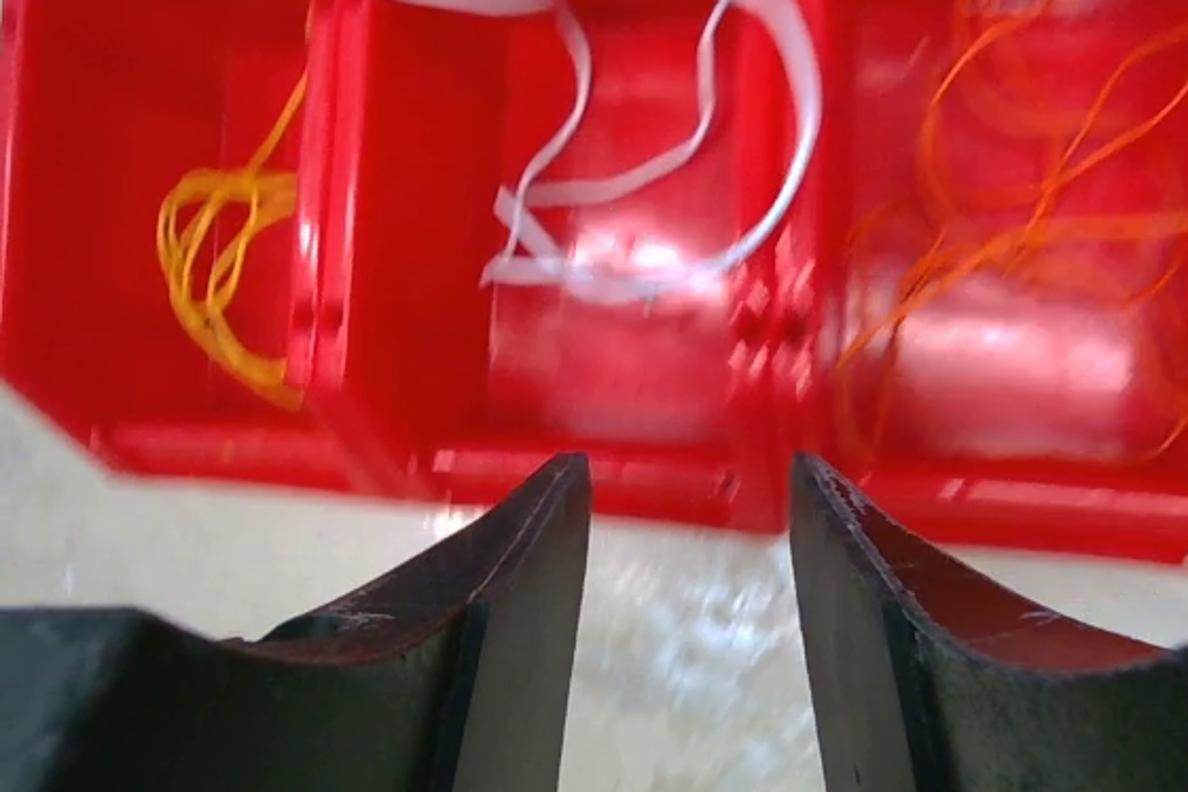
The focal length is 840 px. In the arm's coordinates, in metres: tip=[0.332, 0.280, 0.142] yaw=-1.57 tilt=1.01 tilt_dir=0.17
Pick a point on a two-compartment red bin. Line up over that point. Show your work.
Two-compartment red bin: at (157, 58)
Going straight down, the gripper lands at: (752, 471)
Error right in the picture ≈ -0.216 m
Error up in the picture ≈ 0.145 m
Picture right, in the arm's axes = (cos(yaw), sin(yaw)) = (cos(-1.57), sin(-1.57)) = (0.001, -1.000)
Picture up, in the arm's axes = (-sin(yaw), cos(yaw)) = (1.000, 0.001)
Move = error right * picture right + error up * picture up = -0.216 * (0.001, -1.000) + 0.145 * (1.000, 0.001) = (0.145, 0.216) m
New position = tip + move = (0.332, 0.280) + (0.145, 0.216) = (0.477, 0.496) m
Distance to move = sqrt(0.145^2 + 0.216^2) = 0.260 m
Lined up before the move (within 0.02 m)? 0.260 >= 0.02, so no
